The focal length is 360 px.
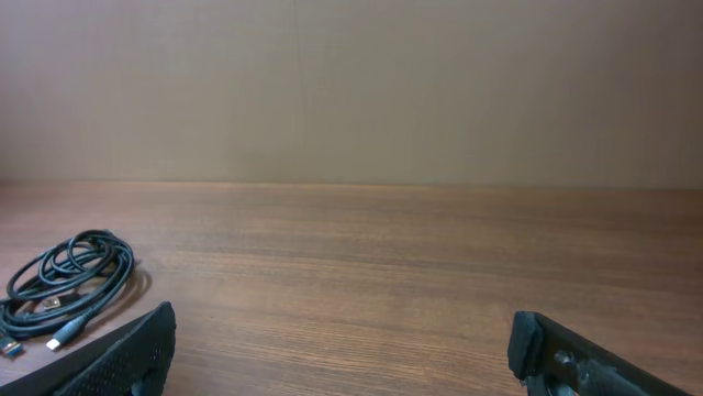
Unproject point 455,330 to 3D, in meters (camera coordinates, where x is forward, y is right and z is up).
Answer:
(0.327, 0.099, -0.123)

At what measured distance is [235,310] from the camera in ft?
1.213

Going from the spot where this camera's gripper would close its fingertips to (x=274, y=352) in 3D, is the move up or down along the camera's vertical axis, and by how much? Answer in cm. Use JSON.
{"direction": "down", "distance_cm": 10.4}

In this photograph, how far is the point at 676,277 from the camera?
368 mm

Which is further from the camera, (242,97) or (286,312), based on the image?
(242,97)

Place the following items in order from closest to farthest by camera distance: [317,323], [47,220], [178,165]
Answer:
1. [317,323]
2. [47,220]
3. [178,165]

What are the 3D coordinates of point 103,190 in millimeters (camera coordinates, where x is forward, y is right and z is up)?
(703, -486, 12)

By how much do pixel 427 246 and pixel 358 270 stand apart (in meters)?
0.097

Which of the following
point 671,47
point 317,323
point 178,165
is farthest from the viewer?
point 178,165

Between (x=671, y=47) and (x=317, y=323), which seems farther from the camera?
(x=671, y=47)

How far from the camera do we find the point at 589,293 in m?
0.357

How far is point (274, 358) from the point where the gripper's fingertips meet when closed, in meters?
0.251

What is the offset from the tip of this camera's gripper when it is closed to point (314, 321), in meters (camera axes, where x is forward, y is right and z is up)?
(0.254, -0.032, -0.087)

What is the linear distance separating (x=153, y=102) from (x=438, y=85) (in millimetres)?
515

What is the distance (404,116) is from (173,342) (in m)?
0.532

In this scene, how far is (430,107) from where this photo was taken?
56.5 centimetres

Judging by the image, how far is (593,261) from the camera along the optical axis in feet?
1.317

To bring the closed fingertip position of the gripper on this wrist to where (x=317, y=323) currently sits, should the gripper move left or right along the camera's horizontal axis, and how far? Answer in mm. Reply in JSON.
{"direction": "left", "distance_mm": 29}

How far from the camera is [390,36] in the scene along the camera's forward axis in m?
0.530

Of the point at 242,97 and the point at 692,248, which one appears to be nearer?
the point at 692,248

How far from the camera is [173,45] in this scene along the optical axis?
23.76 inches

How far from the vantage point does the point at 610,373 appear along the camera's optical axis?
6.3 centimetres

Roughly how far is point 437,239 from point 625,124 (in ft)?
1.109

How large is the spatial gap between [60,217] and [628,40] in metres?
0.918

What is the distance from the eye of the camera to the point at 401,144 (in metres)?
0.601

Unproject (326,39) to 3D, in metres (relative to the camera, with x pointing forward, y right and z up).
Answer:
(0.549, -0.033, 0.244)

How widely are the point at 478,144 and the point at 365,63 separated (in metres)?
0.223
